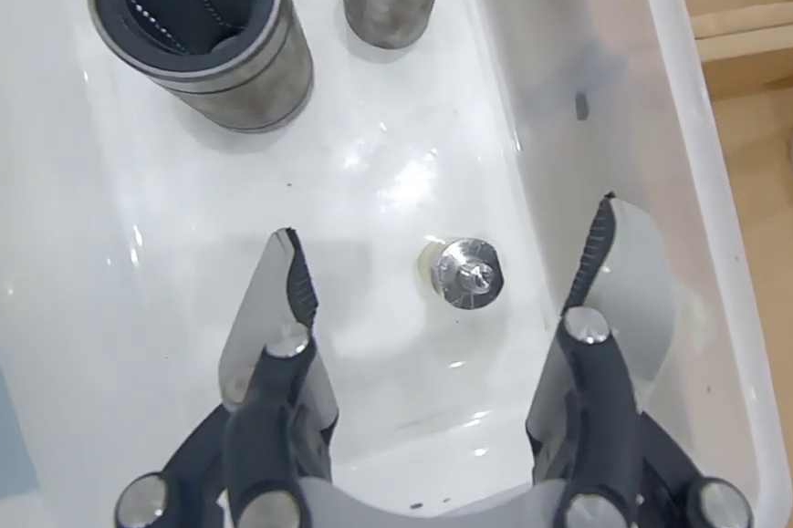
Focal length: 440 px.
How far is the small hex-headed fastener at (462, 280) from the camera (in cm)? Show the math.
True size ≈ 2.4 cm
Opposite edges: (456, 238), (466, 309)
Apparent size = √((466 − 456)² + (309 − 238)²) = 72 px
Depth = focal length × true size ÷ apparent size = 440 × 2.4 ÷ 72 = 14.7 cm
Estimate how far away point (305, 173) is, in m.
0.189
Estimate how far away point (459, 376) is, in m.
0.200
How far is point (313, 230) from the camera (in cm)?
19.0
